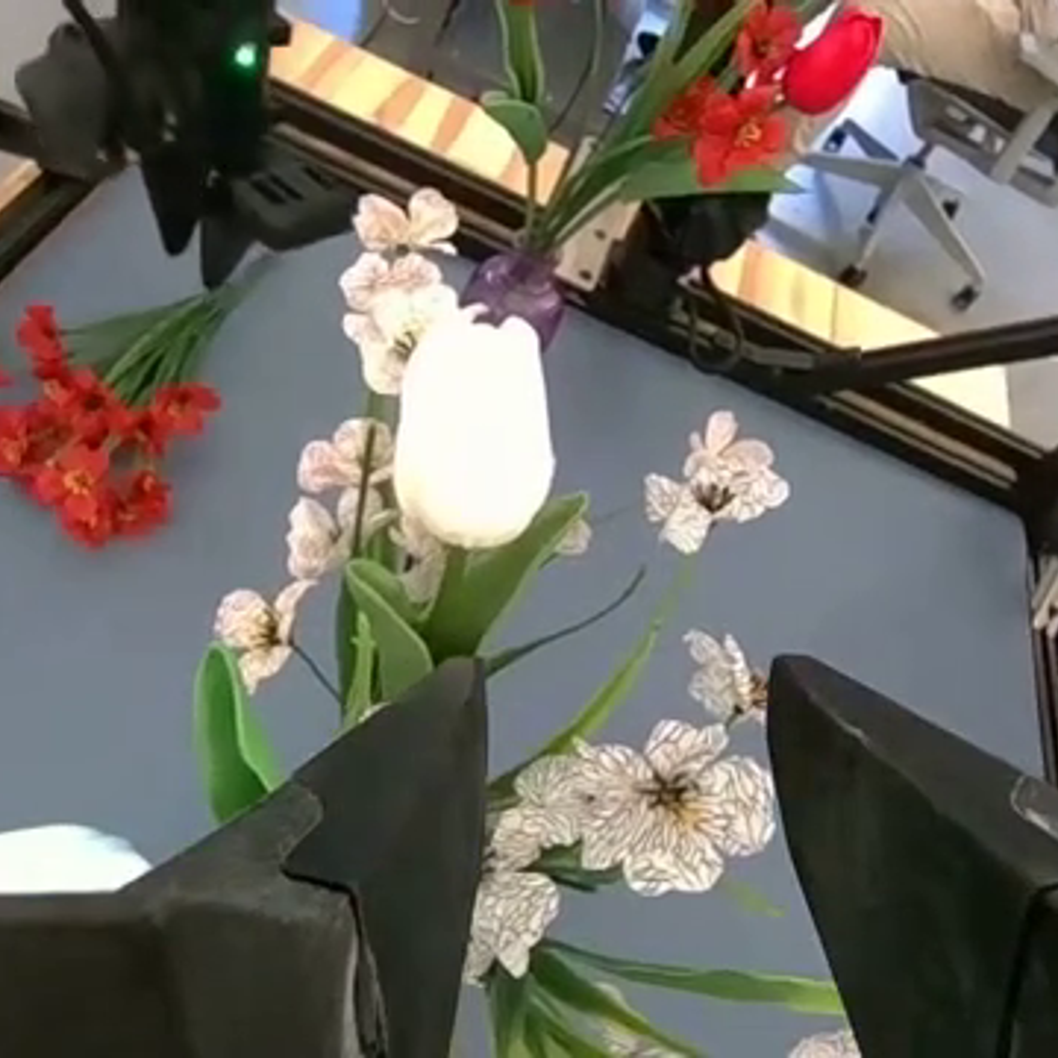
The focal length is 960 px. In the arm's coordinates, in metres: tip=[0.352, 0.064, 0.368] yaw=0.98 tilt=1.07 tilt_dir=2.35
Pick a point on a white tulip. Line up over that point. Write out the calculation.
White tulip: at (471, 427)
Spot straight below the gripper: below the image
Gap right in the image ≈ -0.010 m
Gap up in the image ≈ 0.080 m
Image right, in the arm's axes = (cos(yaw), sin(yaw)) = (cos(0.98), sin(0.98)) = (0.557, 0.830)
Image up, in the arm's axes = (-sin(yaw), cos(yaw)) = (-0.830, 0.557)
Move = gap right × image right + gap up × image up = -0.010 × (0.557, 0.830) + 0.080 × (-0.830, 0.557) = (-0.072, 0.036) m
Target = tip + move = (0.352, 0.064) + (-0.072, 0.036) = (0.280, 0.100) m
Distance to move = √((-0.072)² + 0.036²) = 0.080 m
Lined up before moving (within 0.02 m)? 0.080 ≥ 0.02, so no
